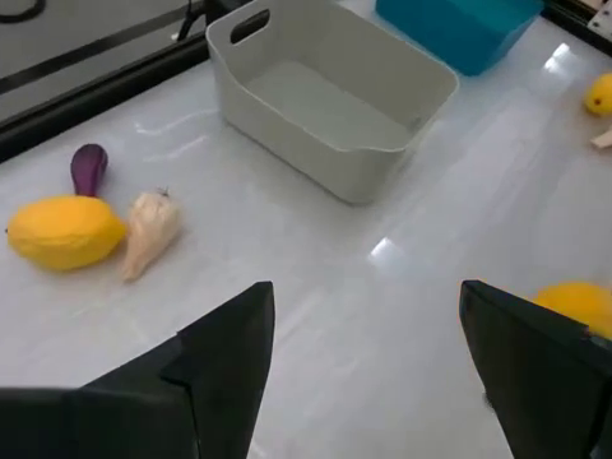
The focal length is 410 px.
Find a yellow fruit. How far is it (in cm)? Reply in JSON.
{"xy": [64, 230], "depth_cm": 27.3}
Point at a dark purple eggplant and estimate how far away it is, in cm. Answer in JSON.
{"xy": [89, 160], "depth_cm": 32.4}
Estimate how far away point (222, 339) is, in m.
0.072
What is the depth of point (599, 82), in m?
0.506
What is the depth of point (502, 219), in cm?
40.2
